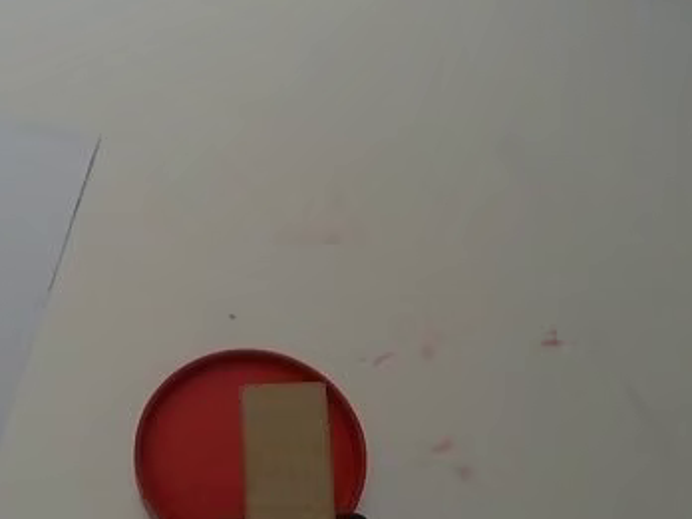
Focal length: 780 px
(1) hey which is further back, the point at (354, 400) or the point at (283, 177)
Solution: the point at (283, 177)
(2) Guess how far the point at (50, 30) is from the lens.
Solution: roughly 30.5 cm
(3) I need to know which is nearer the camera, the point at (466, 410) or the point at (543, 130).
Solution: the point at (466, 410)
(4) Let me know the depth of the point at (430, 337).
Solution: roughly 26.1 cm
(5) What is the distance between the camera and the point at (36, 267)?
Solution: roughly 24.3 cm
(6) What's the straight distance from the point at (36, 267) over to the point at (283, 177)?
Solution: roughly 9.2 cm
